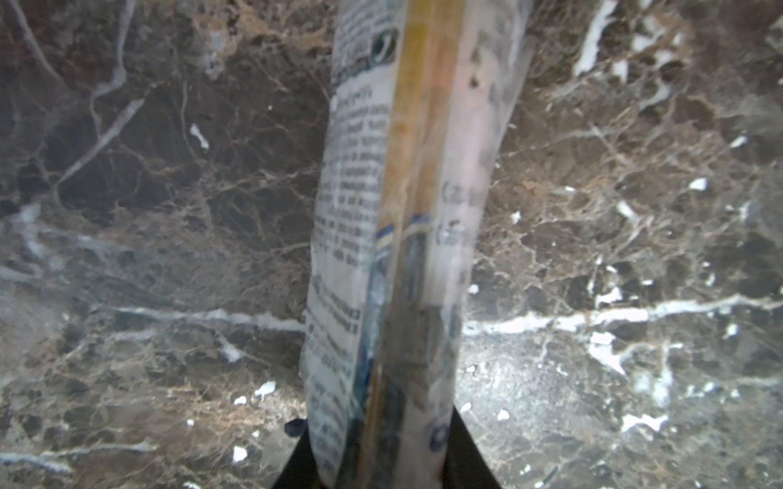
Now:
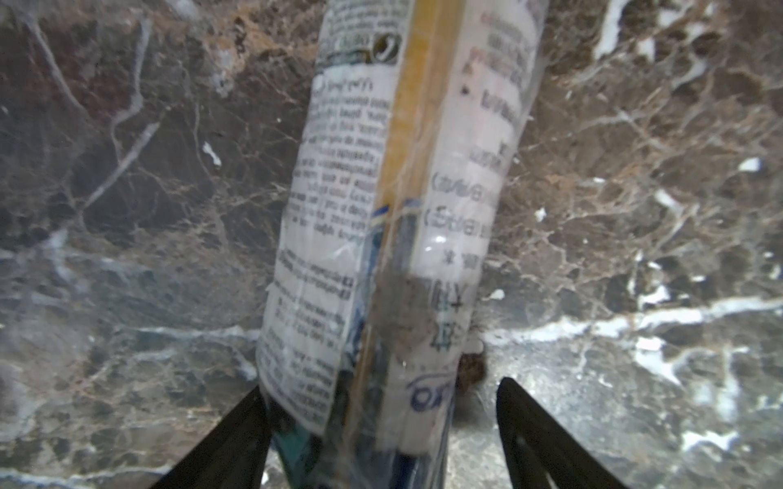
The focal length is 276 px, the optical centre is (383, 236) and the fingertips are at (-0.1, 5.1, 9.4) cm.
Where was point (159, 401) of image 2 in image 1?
[137, 380]
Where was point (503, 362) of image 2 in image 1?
[473, 351]
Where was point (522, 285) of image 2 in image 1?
[495, 281]
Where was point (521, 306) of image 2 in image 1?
[493, 300]
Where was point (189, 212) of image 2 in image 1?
[173, 194]
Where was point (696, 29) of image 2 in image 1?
[664, 56]
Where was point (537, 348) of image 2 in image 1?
[504, 339]
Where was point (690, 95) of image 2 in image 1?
[654, 116]
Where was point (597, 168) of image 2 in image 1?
[569, 178]
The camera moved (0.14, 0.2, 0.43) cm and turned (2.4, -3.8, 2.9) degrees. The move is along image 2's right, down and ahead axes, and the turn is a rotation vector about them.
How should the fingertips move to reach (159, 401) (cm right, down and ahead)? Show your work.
Same point in image 1: (137, 380)
Lens distortion: small
Corrected for the turn = (137, 380) rotated by (-2.4, 3.8, -2.9) degrees = (170, 398)
Disparity in x = 170 - 159 = 11 px
Pixels from centre = 170 - 383 = -213 px
Depth = (focal length × move right - pixels from centre × move ahead) / disparity = (276 × 0.14 - (-213) × 0.43) / 11 = (38.64 - (-91.59)) / 11 = 130.23 / 11 = 11.8 cm
Right of the camera ≈ -9.6 cm
Down from the camera ≈ 6.6 cm
Offset = (right, down, depth) - fingertips = (-9.6, 6.6, 11.8) - (-0.1, 5.1, 9.4) = (-9.5, 1.5, 2.4) cm
Would the fingertips close on that exact spot? no
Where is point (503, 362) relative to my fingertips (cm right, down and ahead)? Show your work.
Same point in image 1: (473, 351)
Lens distortion: small
Corrected for the turn = (473, 351) rotated by (-2.4, 3.8, -2.9) degrees = (502, 363)
Disparity in x = 502 - 503 = -1 px, too small to triangulate
Depth by eye ≈ 10.4 cm
Right of the camera ≈ 4.5 cm
Down from the camera ≈ 4.5 cm
Offset = (right, down, depth) - fingertips = (4.5, 4.5, 10.4) - (-0.1, 5.1, 9.4) = (4.6, -0.6, 1.0) cm
Would the fingertips close on that exact spot? maybe
